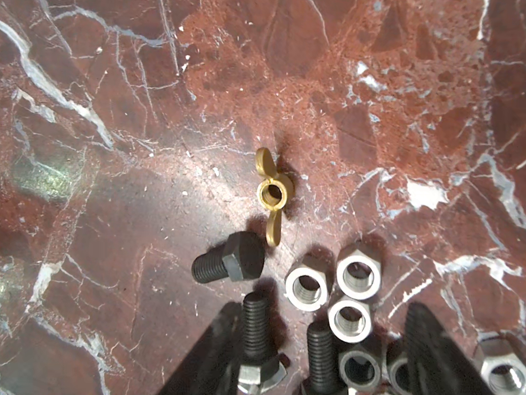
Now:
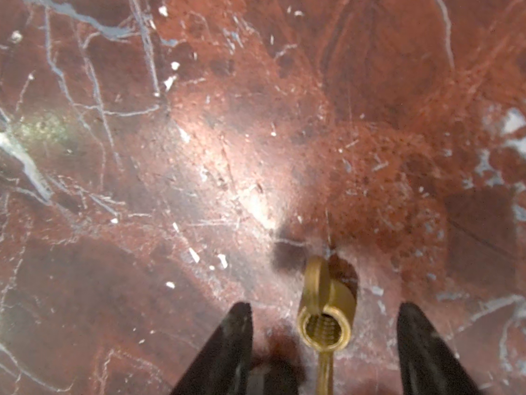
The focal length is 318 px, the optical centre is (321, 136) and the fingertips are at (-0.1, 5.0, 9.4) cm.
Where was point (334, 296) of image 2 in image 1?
[278, 177]
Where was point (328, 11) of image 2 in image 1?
[265, 21]
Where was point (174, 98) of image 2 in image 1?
[187, 75]
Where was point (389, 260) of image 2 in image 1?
[309, 156]
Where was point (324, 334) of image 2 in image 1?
[273, 198]
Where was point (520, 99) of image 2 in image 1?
[362, 55]
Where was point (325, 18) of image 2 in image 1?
[264, 24]
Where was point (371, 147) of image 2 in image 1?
[293, 90]
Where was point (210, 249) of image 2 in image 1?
[209, 164]
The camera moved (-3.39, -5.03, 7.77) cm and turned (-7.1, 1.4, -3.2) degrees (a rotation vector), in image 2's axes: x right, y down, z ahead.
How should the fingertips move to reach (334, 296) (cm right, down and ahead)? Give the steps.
Same point in image 1: (278, 177)
Lens distortion: small
Without the rotation = (278, 177) rotated by (7.1, -1.4, 3.2) degrees = (269, 135)
Disparity in y = 135 - 296 = -161 px
Pixels from centre = 135 - 136 = -1 px
Depth = (focal length * move down - pixels from centre * move ahead) / disparity = (318 * (-5.03) - (-1) * 7.77) / (-161) = (-1599.54 - (-7.77)) / (-161) = -1591.77 / (-161) = 9.9 cm
Right of the camera ~ 0.4 cm
Down from the camera ~ 4.7 cm
From the fingertips = (right, down, depth) - fingertips = (0.4, 4.7, 9.9) - (-0.1, 5.0, 9.4) = (0.5, -0.3, 0.5) cm
Is that point where the fingertips would close? maybe
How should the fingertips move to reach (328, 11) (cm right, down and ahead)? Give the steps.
Same point in image 1: (265, 21)
Lens distortion: small
Without the rotation = (265, 21) rotated by (7.1, -1.4, 3.2) degrees = (262, -30)
Disparity in x = 262 - 328 = -66 px
Pixels from centre = 262 - 321 = -59 px
Depth = (focal length * move right - pixels from centre * move ahead) / disparity = (318 * (-3.39) - (-59) * 7.77) / (-66) = (-1078.02 - (-458.43)) / (-66) = -619.59 / (-66) = 9.4 cm
Right of the camera ~ 0.2 cm
Down from the camera ~ -3.5 cm
From the fingertips = (right, down, depth) - fingertips = (0.2, -3.5, 9.4) - (-0.1, 5.0, 9.4) = (0.3, -8.5, 0.0) cm
Is that point where the fingertips would close? no
